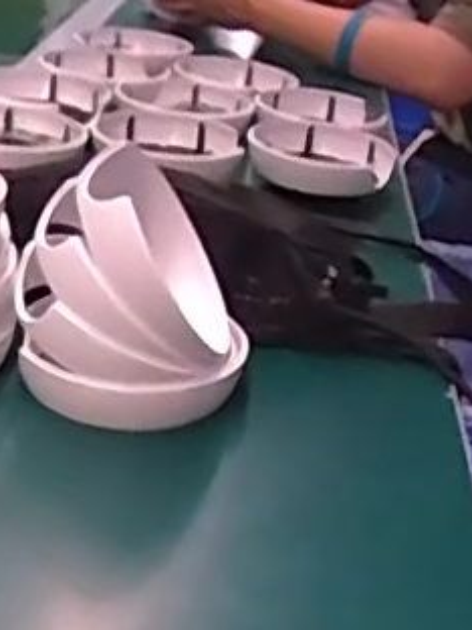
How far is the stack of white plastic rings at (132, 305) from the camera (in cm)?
56.0
